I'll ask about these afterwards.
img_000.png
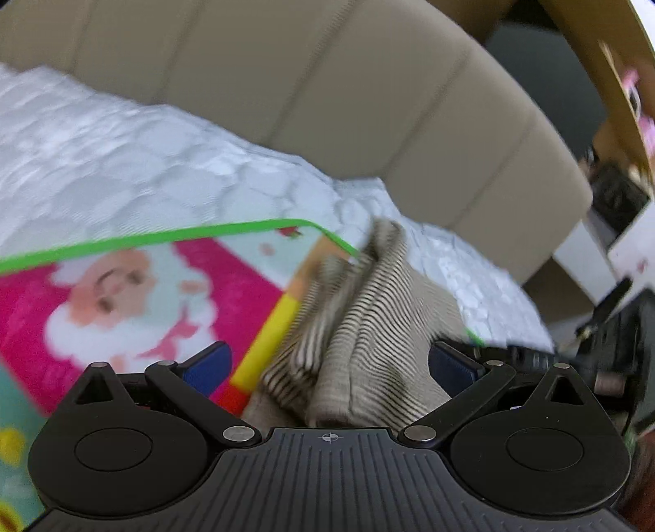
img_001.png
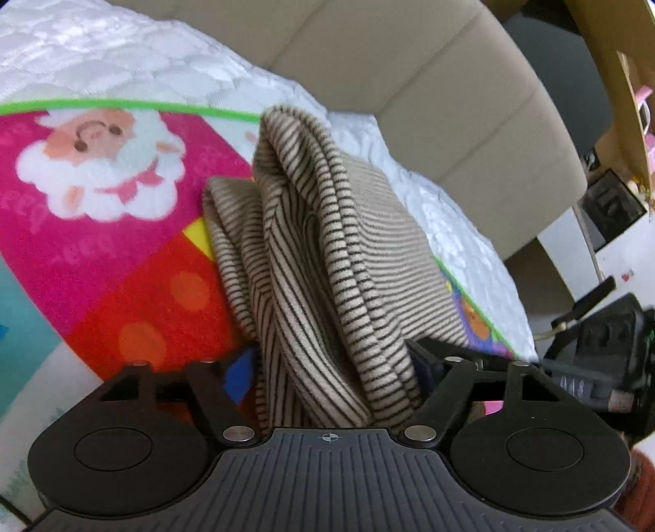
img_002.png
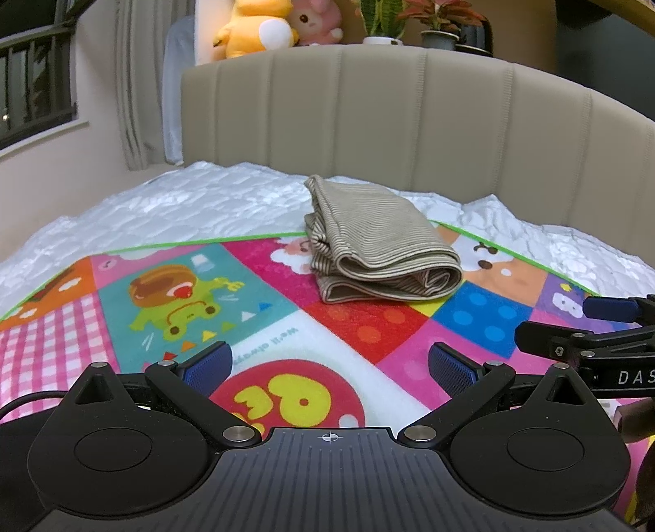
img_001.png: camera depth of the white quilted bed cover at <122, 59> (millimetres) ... 205
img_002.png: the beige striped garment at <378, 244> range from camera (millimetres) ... 330
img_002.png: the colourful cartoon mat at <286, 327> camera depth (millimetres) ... 292
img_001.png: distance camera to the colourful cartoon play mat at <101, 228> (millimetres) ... 129
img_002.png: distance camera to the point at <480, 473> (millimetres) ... 44
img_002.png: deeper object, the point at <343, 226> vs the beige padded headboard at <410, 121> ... beige padded headboard at <410, 121>
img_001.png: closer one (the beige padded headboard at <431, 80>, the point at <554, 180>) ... beige padded headboard at <431, 80>
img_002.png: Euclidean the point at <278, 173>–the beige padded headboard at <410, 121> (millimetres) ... 341
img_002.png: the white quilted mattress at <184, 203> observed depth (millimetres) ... 583
